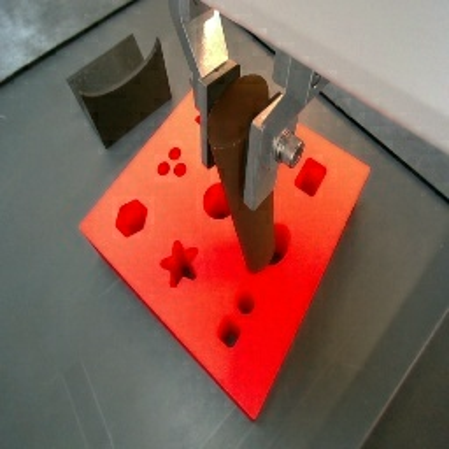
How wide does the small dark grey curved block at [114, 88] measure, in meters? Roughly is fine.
Best guess: 0.12 m.

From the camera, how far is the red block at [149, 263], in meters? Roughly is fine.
The camera is 0.27 m from the red block at [149, 263].

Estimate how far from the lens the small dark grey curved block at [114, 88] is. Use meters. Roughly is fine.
The camera is 0.37 m from the small dark grey curved block at [114, 88].

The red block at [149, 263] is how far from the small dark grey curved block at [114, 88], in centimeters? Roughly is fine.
Close to 20 cm.

